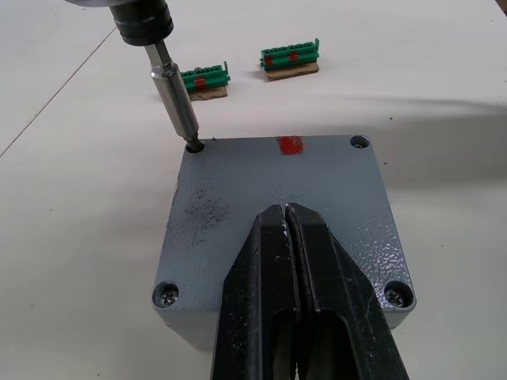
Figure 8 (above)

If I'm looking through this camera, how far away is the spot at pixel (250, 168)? 4.6in
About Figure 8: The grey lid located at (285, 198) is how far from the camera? 4.3in
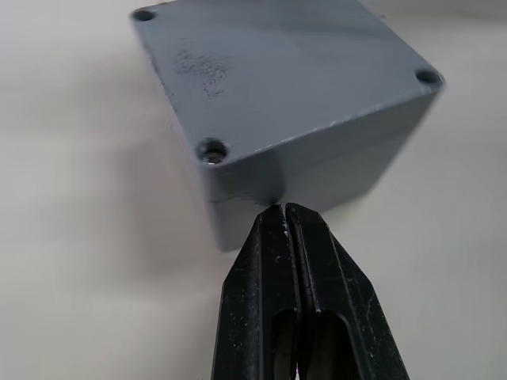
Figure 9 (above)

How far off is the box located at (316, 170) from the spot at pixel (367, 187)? 1.4in
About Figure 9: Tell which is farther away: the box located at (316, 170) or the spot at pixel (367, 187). the spot at pixel (367, 187)
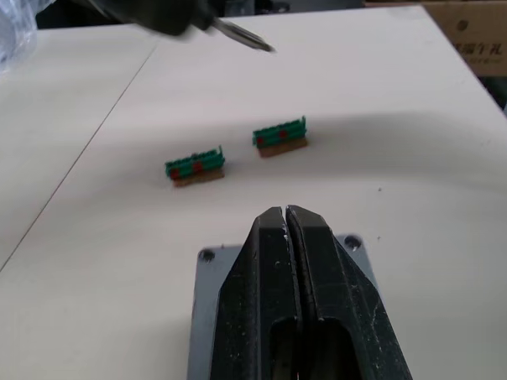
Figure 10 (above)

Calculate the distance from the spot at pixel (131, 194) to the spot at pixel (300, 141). 5.9in
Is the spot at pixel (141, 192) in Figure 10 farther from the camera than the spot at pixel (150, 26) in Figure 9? yes
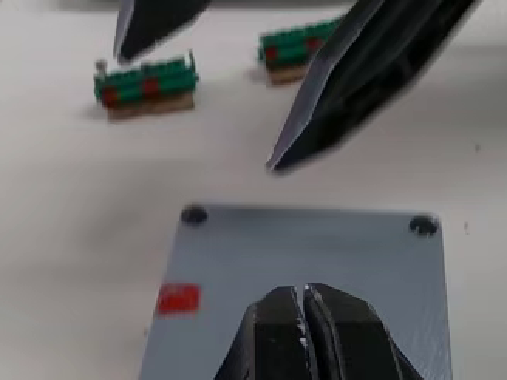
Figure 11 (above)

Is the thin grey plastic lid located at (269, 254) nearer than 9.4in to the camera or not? yes
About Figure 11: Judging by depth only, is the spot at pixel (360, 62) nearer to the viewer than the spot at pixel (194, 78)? yes
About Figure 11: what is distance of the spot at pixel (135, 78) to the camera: 11.3in
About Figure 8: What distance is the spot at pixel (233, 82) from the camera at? 10.0in
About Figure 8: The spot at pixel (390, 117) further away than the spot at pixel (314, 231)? yes
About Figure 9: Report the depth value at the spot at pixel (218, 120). 3.1in
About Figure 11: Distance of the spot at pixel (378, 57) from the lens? 5.9in
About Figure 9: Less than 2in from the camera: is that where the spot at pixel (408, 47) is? no
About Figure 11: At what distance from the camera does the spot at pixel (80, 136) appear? 11.3in
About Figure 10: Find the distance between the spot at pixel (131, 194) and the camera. 10.7in
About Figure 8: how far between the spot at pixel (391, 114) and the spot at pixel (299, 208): 6.1in
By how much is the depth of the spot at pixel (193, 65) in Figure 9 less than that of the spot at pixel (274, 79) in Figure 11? 8.2in
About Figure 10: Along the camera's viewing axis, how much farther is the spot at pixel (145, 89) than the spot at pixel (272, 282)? 12.9in
